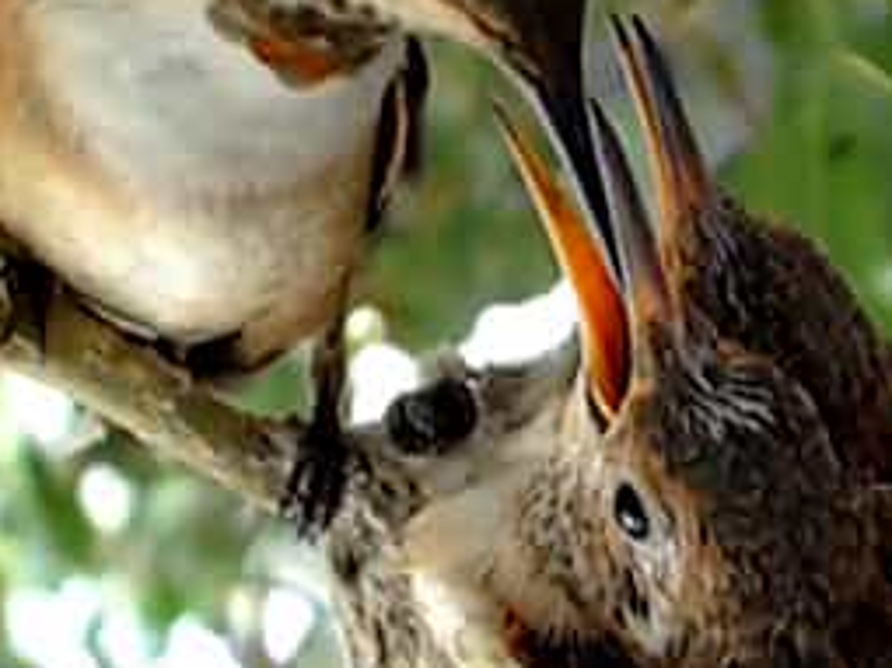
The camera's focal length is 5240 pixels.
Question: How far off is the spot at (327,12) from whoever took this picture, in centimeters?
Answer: 18.5 centimeters

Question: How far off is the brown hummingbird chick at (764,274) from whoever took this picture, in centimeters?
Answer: 20.4 centimeters

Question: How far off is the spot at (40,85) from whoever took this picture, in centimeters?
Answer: 19.7 centimeters

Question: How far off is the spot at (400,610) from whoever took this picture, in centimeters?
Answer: 21.1 centimeters

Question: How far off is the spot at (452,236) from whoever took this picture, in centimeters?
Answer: 28.1 centimeters

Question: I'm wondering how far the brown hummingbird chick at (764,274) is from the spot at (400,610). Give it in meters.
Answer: 0.021 meters

